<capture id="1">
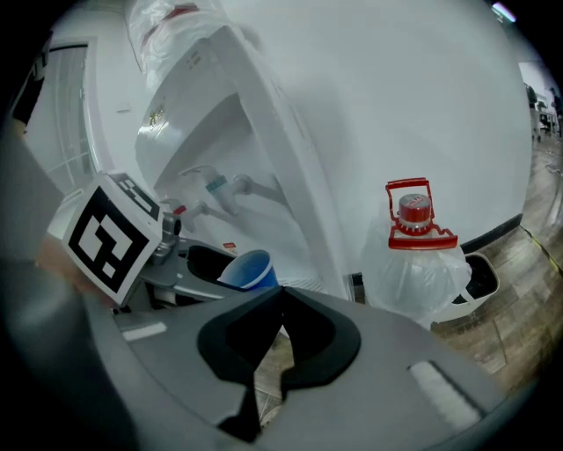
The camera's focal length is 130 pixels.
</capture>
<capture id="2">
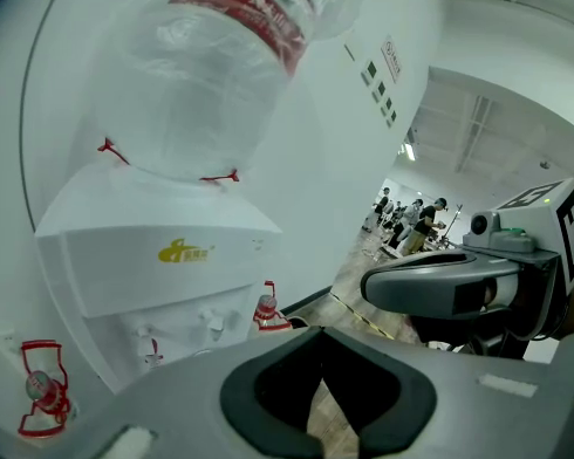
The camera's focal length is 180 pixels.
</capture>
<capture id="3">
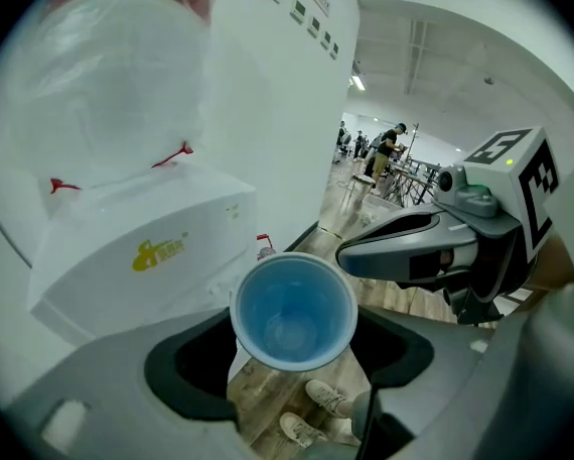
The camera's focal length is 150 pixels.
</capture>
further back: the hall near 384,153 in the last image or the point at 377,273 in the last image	The hall near 384,153 in the last image
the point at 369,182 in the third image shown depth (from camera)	86 inches
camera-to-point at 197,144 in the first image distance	5 inches
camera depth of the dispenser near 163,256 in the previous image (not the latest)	7 inches
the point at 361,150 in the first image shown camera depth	12 inches
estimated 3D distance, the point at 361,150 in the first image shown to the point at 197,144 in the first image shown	15 inches
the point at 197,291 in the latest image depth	9 inches
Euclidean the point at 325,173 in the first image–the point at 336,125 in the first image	5 inches
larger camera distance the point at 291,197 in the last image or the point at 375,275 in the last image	The point at 291,197 in the last image
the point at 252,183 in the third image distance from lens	23 inches
